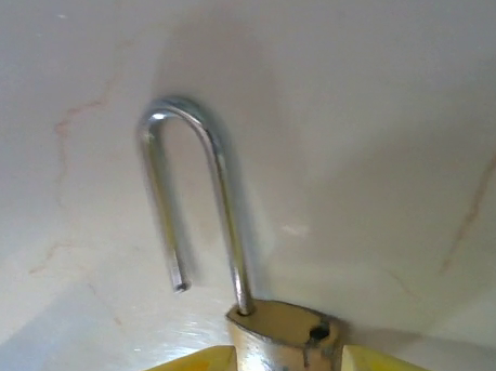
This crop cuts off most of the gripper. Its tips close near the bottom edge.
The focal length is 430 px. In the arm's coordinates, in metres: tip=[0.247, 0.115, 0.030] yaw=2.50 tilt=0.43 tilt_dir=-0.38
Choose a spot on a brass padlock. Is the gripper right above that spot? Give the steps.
Brass padlock: pixel (286, 360)
Spot straight below the gripper: (297, 351)
Offset right in the image ~ -0.003 m
Offset up in the image ~ -0.003 m
Image right, in the arm's axes = (cos(yaw), sin(yaw)) = (cos(2.50), sin(2.50)) = (-0.801, 0.598)
Image up, in the arm's axes = (-sin(yaw), cos(yaw)) = (-0.598, -0.801)
Move = offset right * image right + offset up * image up = -0.003 * (-0.801, 0.598) + (-0.003) * (-0.598, -0.801) = (0.004, 0.001) m
Target = tip + move = (0.247, 0.115) + (0.004, 0.001) = (0.251, 0.116) m
Distance to move = sqrt(0.004**2 + 0.001**2) = 0.004 m
Lined up (within 0.02 m)? 0.004 < 0.02, so yes
